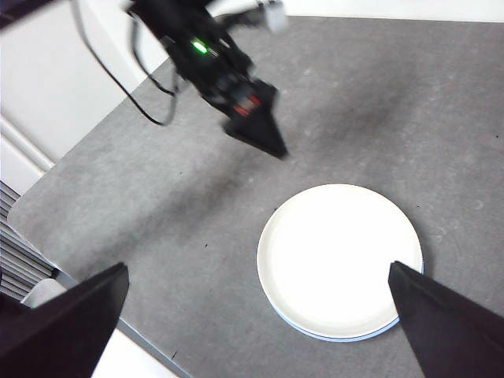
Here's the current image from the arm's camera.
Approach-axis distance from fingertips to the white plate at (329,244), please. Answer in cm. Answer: 31.8 centimeters
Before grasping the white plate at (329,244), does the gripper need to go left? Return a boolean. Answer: false
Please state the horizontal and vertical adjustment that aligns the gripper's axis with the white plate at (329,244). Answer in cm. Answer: 9.7 centimeters to the right; 17.4 centimeters down
